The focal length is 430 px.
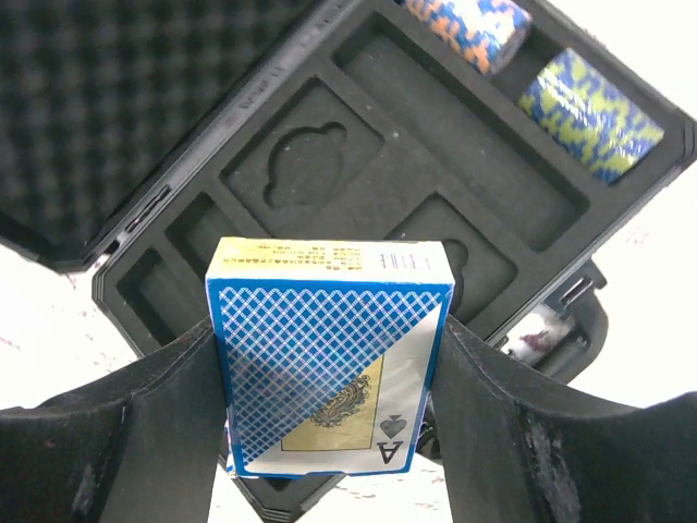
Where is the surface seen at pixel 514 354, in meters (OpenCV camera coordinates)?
(0.107, 0.059, 0.281)

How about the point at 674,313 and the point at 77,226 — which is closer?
the point at 674,313

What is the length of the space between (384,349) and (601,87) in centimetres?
19.1

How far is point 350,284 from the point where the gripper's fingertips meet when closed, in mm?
43

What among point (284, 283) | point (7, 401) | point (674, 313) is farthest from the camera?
point (7, 401)

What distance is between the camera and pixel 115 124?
0.890 ft

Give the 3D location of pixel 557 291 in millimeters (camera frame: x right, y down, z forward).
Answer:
(111, 15, 230)

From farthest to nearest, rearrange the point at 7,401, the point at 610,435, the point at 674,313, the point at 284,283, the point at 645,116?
the point at 7,401
the point at 674,313
the point at 645,116
the point at 284,283
the point at 610,435

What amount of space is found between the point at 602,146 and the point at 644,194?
3.5 cm

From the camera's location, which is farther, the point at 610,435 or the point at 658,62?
the point at 658,62

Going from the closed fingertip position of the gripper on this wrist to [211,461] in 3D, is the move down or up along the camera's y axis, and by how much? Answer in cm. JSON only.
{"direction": "down", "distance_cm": 3.3}

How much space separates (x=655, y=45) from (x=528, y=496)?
322 millimetres

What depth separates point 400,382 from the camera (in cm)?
13.0

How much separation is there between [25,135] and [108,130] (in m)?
0.045

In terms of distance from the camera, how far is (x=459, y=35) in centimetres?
24.0

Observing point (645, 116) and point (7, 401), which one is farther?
point (7, 401)

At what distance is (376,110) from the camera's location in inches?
10.08

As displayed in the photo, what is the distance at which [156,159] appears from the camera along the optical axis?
286 mm

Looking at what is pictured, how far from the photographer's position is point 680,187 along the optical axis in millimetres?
268

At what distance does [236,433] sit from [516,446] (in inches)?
3.93

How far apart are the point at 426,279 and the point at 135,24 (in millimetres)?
247

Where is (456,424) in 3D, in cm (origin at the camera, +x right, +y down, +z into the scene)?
(2.6, 4.0, 10.7)

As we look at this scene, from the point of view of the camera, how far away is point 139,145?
0.921 ft

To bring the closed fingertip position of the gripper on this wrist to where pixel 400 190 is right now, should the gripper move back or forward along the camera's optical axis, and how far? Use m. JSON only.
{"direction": "forward", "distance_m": 0.101}

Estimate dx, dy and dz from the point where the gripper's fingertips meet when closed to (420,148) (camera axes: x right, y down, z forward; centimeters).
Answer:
(4.6, -8.7, 10.0)

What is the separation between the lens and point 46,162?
0.877 feet

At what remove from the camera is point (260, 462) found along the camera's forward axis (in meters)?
0.148
